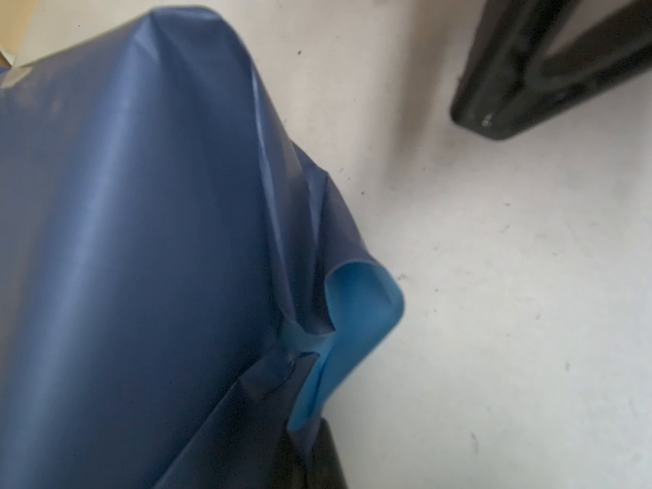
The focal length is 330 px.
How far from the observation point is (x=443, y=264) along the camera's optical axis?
11.0cm

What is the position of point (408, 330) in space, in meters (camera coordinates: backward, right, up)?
(-0.110, 0.027, -0.027)

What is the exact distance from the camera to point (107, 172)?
0.067 metres

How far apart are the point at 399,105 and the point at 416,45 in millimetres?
25

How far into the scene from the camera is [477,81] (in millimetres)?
74

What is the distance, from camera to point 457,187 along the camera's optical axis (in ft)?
0.375

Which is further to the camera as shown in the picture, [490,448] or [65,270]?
[490,448]

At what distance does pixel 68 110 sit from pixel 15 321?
46 millimetres

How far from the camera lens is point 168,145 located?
0.242ft

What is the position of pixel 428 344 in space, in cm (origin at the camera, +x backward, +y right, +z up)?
(-10.7, 3.2, -3.0)

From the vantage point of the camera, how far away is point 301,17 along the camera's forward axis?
0.166m

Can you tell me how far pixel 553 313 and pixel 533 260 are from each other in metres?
0.015

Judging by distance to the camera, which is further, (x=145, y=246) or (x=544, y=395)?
(x=544, y=395)

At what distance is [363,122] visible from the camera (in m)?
0.136

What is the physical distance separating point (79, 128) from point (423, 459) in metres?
0.123

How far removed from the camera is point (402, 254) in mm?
117

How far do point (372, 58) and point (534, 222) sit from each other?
89 millimetres

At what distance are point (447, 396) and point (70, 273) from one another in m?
0.103

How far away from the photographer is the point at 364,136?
5.29 inches

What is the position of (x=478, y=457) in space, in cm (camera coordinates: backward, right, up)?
(-9.4, 4.3, -5.6)

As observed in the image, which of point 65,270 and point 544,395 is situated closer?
point 65,270
